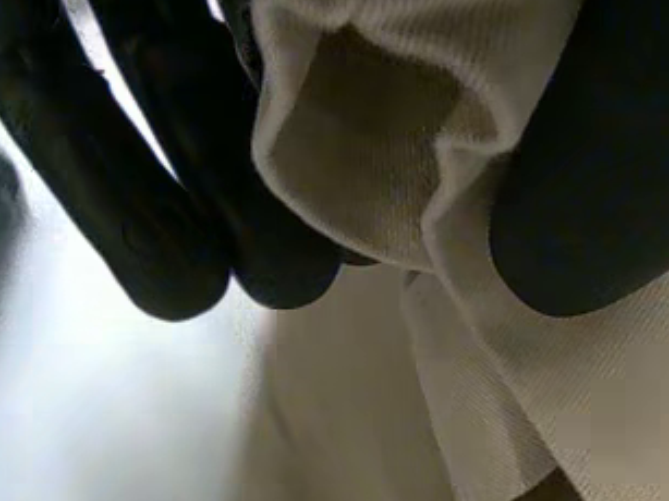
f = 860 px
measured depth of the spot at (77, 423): 0.241 m.
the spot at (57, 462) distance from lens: 0.231 m.
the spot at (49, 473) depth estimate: 0.229 m.
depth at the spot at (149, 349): 0.257 m.
